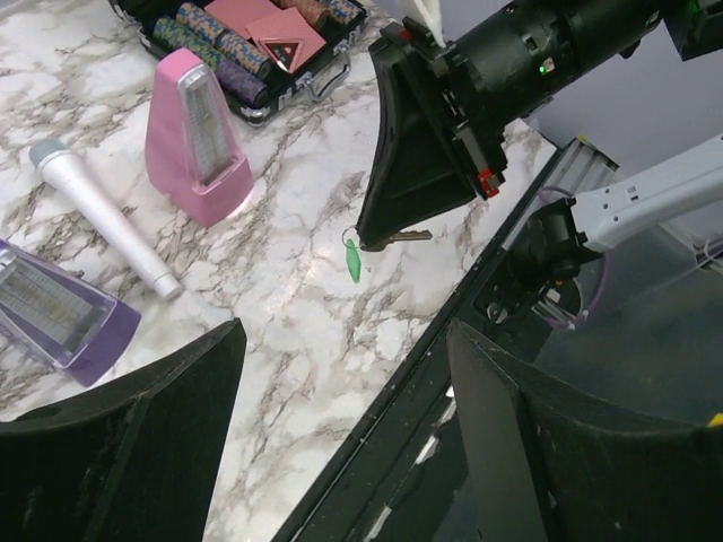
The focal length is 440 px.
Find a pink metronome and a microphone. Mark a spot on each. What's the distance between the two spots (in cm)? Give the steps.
Pink metronome: at (197, 166), depth ~ 48.2 cm
Microphone: at (61, 168), depth ~ 49.5 cm
Gap in the image plane ~ 16.0 cm
Depth gap = 49.5 - 48.2 = 1.3 cm
Straight-line distance = sqrt(gap in the image plane**2 + depth gap**2) = sqrt(16.0**2 + 1.3**2) = 16.1 cm
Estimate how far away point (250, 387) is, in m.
0.504
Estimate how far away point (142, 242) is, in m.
0.504
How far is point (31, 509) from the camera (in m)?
0.058
